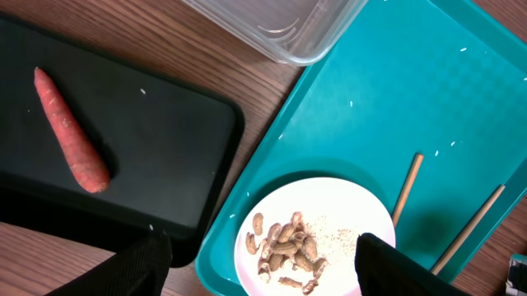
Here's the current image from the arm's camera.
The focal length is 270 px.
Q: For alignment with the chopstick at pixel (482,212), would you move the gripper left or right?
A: Right for the chopstick at pixel (482,212).
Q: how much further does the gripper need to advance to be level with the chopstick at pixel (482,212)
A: About 19.0 cm along the axis.
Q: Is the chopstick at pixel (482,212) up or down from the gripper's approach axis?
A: You'd move down.
